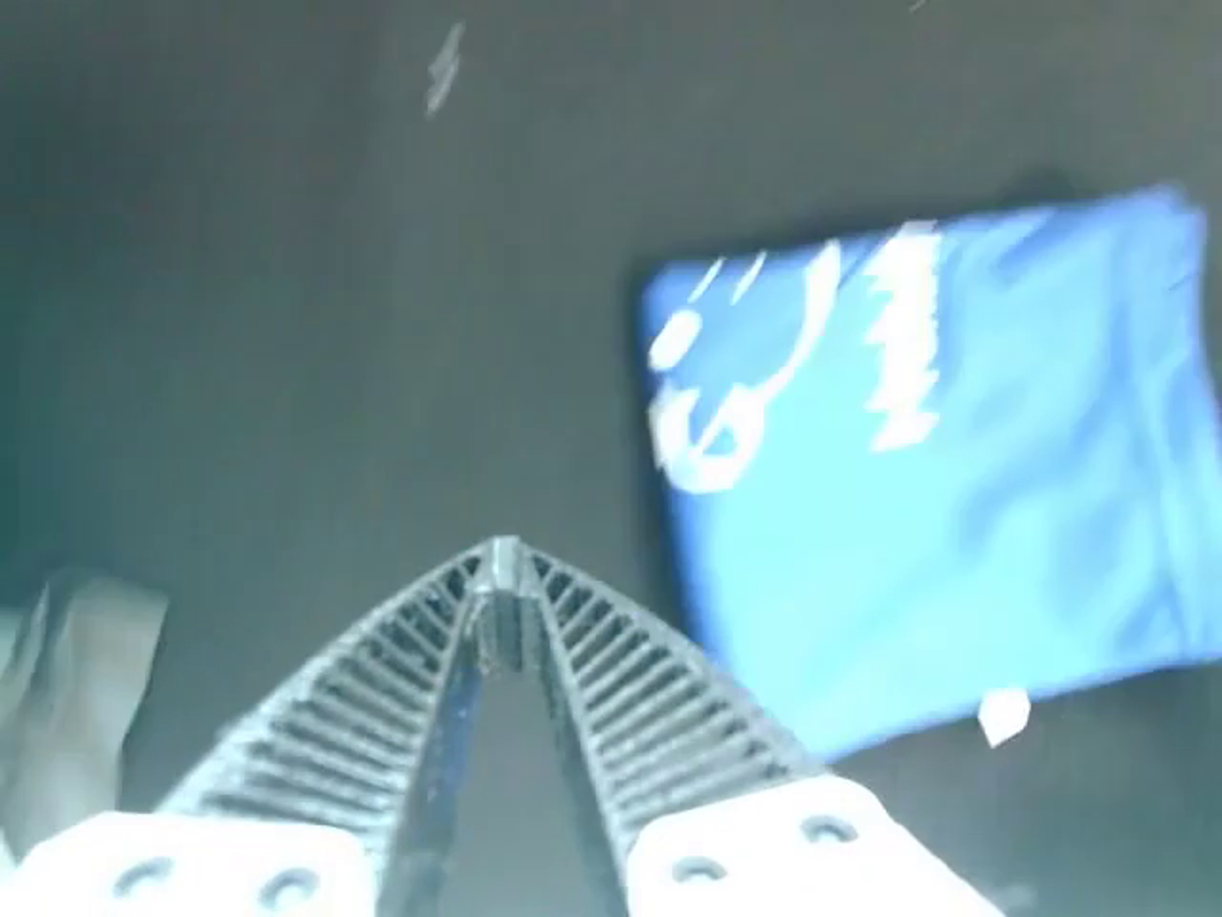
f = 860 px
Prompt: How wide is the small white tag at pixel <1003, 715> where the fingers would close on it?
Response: It measures about 1.7 centimetres.

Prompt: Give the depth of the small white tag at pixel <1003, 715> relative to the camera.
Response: The depth is 29.1 centimetres.

